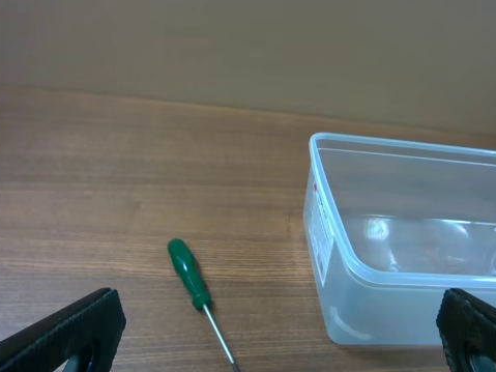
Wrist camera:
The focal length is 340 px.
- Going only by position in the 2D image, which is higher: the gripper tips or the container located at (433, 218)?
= the container located at (433, 218)
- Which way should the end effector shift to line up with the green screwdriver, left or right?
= left
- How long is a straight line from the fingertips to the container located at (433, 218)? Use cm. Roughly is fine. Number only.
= 36
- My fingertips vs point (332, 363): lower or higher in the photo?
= higher
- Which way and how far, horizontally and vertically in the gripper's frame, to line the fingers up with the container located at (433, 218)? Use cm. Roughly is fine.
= right by 18 and down by 14
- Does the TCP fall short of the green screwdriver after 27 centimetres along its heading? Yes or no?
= no
